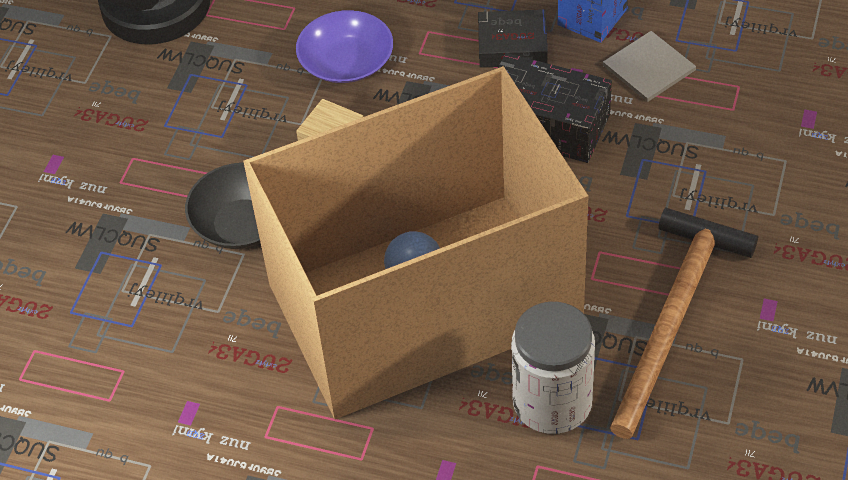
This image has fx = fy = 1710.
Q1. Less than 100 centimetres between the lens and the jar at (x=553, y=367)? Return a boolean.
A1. False

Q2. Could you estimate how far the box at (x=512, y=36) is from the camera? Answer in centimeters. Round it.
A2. 214 centimetres.

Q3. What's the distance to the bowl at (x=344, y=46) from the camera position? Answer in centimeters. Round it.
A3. 218 centimetres.

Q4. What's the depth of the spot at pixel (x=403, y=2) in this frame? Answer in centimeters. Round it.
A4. 223 centimetres.

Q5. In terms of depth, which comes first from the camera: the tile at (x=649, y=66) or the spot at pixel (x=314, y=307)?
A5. The spot at pixel (x=314, y=307).

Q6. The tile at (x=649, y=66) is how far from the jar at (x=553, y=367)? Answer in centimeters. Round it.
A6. 55 centimetres.

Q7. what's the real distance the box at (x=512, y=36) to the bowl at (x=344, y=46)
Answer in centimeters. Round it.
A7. 21 centimetres.

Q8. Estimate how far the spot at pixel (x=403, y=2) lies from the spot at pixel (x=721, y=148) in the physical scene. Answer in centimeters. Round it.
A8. 47 centimetres.

